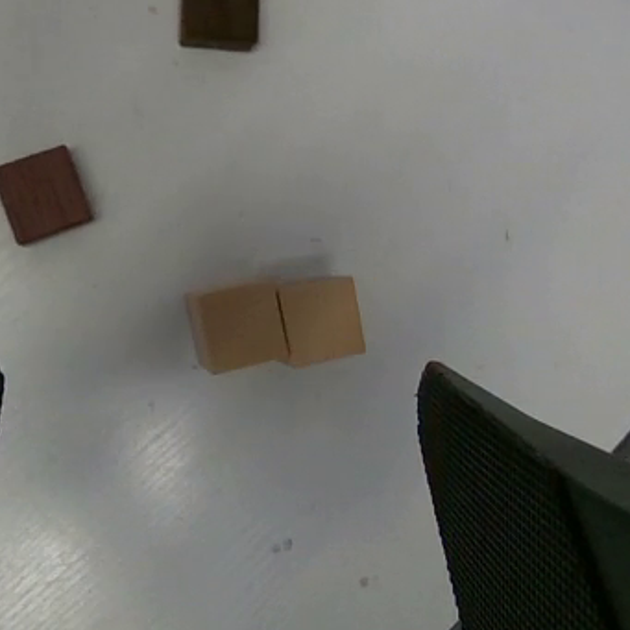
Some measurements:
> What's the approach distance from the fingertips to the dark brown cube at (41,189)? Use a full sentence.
The approach-axis offset between the TCP and the dark brown cube at (41,189) is 11.1 cm.
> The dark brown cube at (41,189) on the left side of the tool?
Yes.
